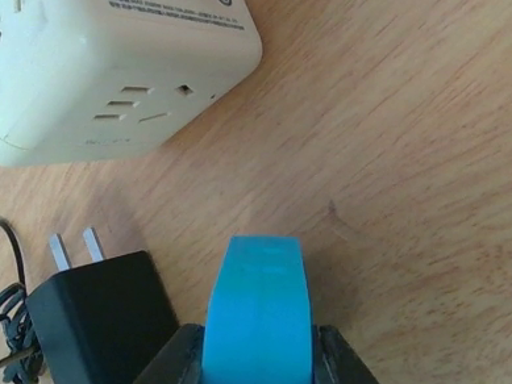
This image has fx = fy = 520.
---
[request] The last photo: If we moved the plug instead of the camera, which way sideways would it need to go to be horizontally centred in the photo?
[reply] right
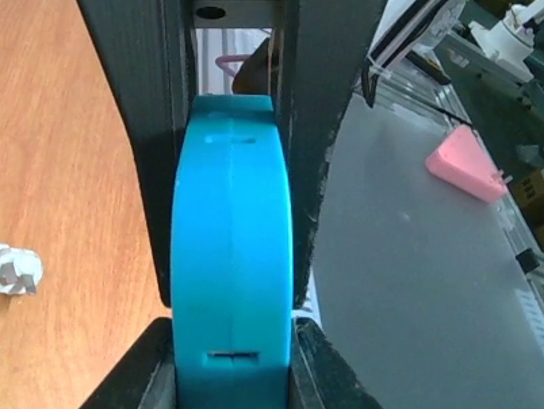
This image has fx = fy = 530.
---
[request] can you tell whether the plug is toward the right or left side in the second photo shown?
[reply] left
